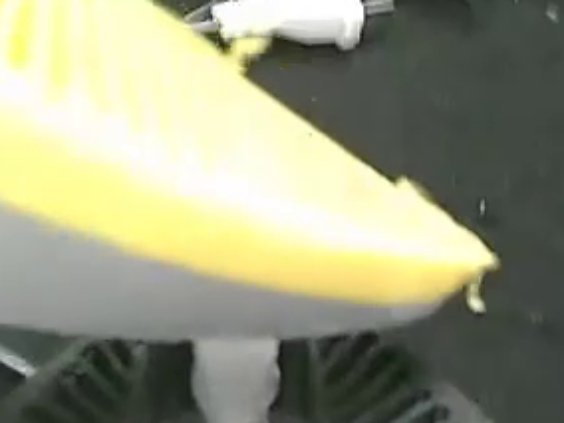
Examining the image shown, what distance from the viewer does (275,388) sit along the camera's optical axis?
12.0cm

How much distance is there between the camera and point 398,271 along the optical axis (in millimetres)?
79

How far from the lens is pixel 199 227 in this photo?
0.065 metres

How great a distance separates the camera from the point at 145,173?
0.062m

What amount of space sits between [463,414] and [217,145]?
49 mm

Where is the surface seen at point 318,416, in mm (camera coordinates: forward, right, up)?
(105, 4, -24)

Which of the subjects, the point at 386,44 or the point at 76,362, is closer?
the point at 76,362

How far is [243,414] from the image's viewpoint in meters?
0.118

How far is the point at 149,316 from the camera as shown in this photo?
0.222ft

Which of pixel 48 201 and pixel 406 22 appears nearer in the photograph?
pixel 48 201

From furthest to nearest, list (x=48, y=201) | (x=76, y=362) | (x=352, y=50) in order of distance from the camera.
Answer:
1. (x=352, y=50)
2. (x=76, y=362)
3. (x=48, y=201)

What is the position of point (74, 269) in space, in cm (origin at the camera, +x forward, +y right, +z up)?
(6.3, -1.4, -0.4)

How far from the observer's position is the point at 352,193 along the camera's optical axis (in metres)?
0.080

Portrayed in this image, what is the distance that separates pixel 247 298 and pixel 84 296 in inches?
0.50

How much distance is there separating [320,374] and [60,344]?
0.097 m

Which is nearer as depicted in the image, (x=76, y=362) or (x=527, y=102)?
(x=76, y=362)

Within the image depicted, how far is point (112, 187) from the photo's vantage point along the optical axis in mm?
61

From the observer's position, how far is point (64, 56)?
0.064 meters

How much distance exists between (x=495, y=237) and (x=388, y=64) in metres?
0.058

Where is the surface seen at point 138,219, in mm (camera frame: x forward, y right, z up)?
(62, -10, -1)

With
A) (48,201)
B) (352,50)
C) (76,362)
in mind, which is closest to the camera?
(48,201)
